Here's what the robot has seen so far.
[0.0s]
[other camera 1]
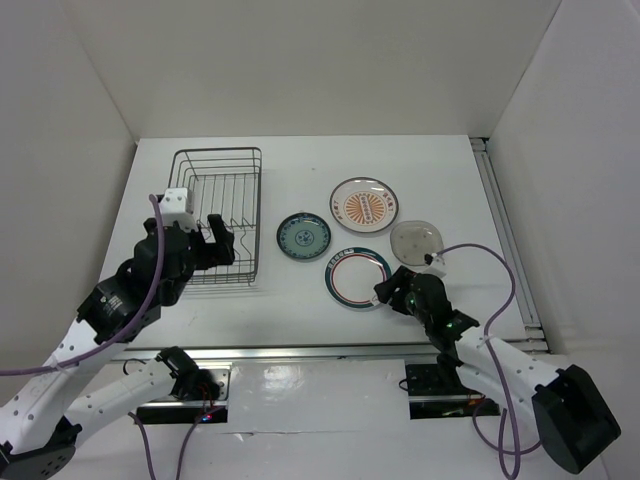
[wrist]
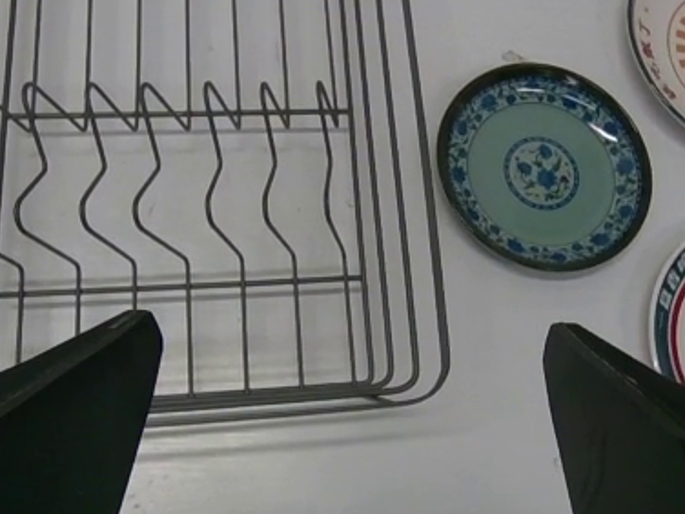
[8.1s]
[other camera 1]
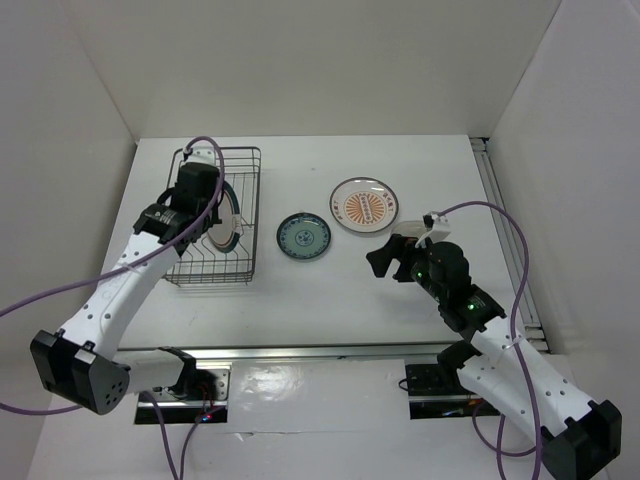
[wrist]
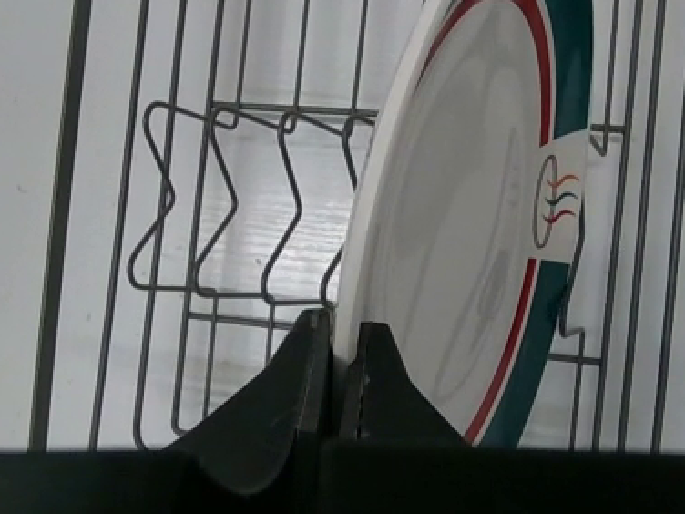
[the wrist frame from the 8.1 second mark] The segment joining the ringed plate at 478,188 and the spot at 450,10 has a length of 0.07m.
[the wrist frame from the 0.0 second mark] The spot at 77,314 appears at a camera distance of 0.42m.
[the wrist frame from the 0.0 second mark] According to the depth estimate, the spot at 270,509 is 0.40m from the camera.
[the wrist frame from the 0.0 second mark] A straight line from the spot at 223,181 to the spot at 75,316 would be 0.12m long.
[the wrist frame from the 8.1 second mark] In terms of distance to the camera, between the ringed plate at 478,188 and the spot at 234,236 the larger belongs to the spot at 234,236.
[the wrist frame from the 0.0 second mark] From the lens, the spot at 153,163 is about 0.46m away.
